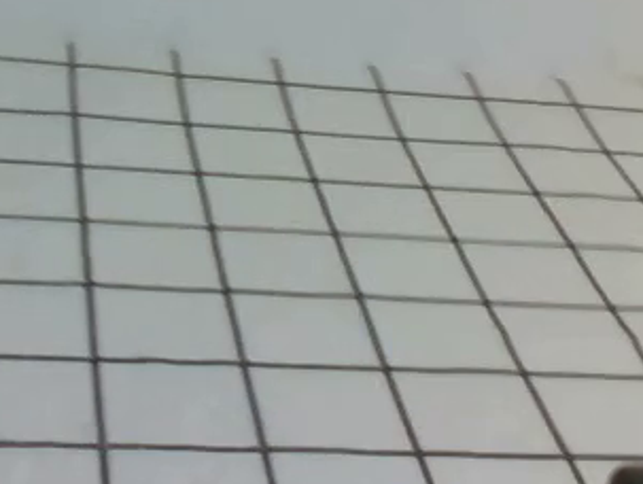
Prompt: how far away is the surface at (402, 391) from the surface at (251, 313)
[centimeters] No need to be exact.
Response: about 6 cm

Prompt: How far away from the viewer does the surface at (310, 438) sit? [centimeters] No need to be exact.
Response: about 40 cm

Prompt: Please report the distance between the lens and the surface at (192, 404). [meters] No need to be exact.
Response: about 0.39 m

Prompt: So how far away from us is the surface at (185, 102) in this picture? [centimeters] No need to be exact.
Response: about 55 cm

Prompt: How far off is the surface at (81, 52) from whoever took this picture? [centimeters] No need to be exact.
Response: about 56 cm

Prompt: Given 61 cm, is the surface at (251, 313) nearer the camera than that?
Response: yes

